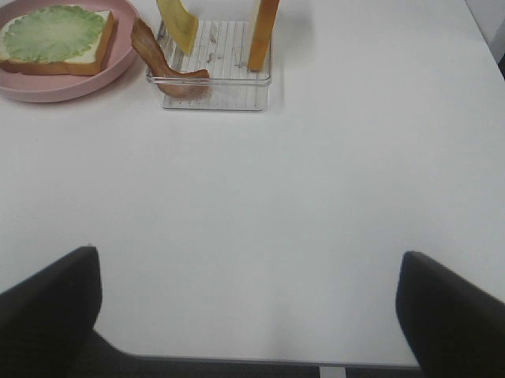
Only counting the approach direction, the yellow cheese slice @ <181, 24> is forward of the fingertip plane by 43.4cm.
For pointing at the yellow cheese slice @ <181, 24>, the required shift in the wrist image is up.
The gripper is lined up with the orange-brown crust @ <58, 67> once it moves 21.7cm to the left and 2.5cm up.
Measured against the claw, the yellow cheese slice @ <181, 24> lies left.
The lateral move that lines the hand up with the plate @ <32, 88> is 24.8cm to the left.
